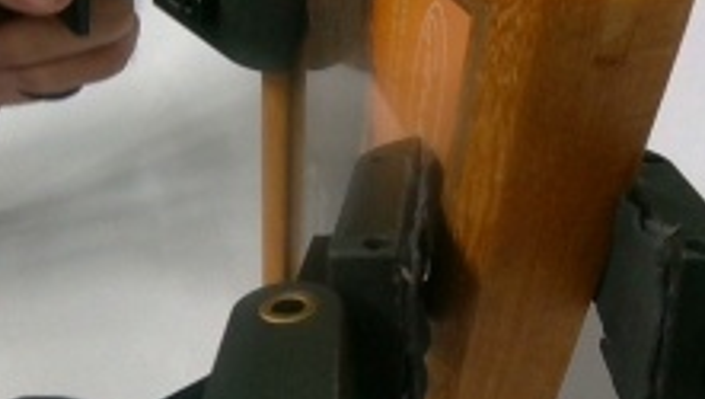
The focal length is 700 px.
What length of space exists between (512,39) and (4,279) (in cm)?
31.5

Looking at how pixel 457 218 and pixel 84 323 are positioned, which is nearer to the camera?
pixel 457 218

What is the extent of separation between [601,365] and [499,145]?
15.5cm

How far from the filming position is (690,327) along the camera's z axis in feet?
0.234

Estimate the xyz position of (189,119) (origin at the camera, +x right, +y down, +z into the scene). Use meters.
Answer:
(-0.084, -0.042, 0.375)

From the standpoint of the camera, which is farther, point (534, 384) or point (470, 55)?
point (534, 384)

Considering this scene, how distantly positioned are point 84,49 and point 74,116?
182 mm

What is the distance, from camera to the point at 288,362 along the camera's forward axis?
0.062m

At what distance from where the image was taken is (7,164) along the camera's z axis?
15.71 inches

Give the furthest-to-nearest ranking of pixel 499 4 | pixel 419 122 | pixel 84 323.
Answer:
pixel 84 323 > pixel 419 122 > pixel 499 4

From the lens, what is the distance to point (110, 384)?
0.266 m

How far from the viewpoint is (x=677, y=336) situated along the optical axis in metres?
0.072

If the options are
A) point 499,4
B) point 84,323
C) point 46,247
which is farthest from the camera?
point 46,247

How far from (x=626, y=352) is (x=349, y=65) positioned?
7.1 centimetres

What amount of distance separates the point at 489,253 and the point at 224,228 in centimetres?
23.6

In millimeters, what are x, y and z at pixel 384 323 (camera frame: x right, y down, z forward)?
(4, 13, 73)

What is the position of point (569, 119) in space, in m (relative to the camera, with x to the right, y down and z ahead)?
(0.024, -0.009, 0.073)

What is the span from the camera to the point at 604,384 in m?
0.201

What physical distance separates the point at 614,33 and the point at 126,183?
0.314 metres

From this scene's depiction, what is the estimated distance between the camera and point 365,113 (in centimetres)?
12.2

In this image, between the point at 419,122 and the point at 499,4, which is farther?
the point at 419,122

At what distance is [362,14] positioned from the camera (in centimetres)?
11.2

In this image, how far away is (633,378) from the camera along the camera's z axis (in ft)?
0.260
